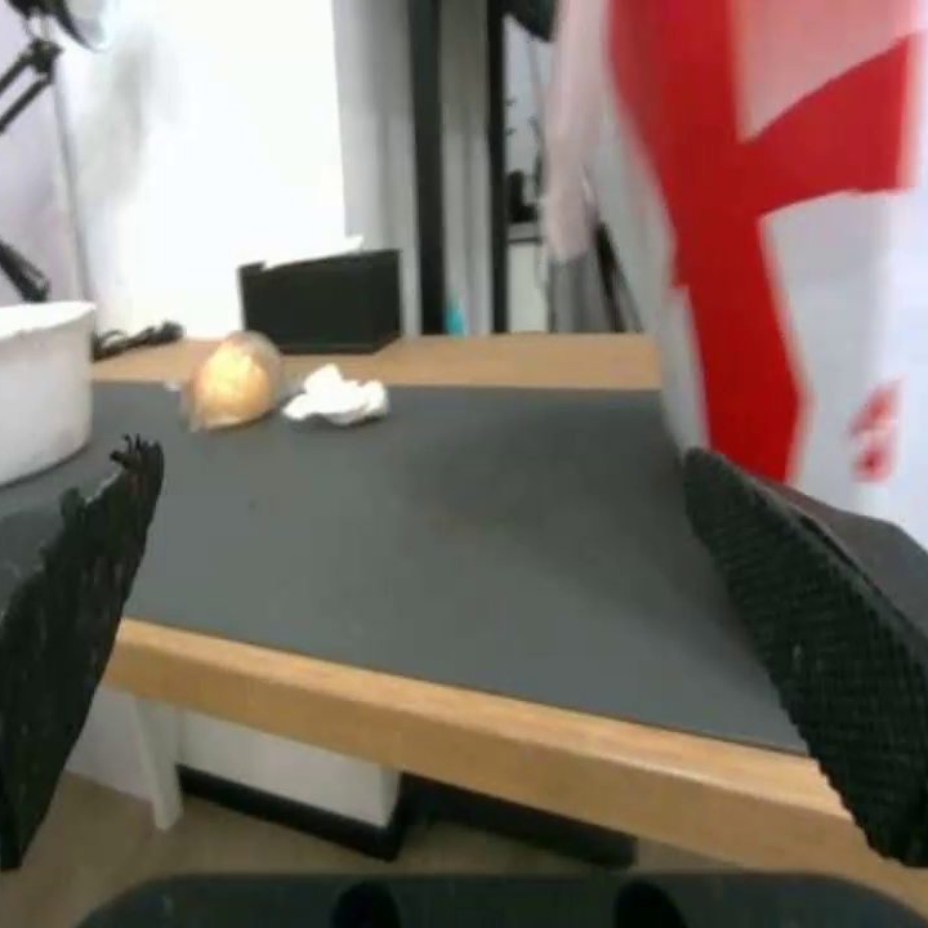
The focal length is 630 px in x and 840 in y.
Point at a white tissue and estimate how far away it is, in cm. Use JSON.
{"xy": [331, 397], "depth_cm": 56.1}
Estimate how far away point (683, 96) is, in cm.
21.8
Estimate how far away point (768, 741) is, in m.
0.196
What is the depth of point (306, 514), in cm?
38.8
